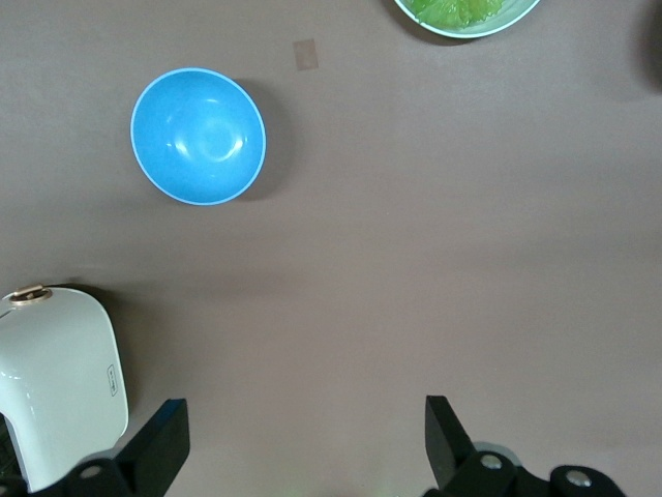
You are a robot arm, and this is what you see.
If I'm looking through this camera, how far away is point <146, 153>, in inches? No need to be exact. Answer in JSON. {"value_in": 16}
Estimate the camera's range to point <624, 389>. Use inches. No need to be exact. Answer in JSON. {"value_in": 23}
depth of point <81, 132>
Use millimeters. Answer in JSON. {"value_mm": 449}
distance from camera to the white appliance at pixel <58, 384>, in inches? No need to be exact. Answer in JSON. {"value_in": 16}
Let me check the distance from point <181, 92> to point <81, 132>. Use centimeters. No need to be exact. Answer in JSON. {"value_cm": 13}
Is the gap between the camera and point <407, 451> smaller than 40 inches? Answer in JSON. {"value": true}
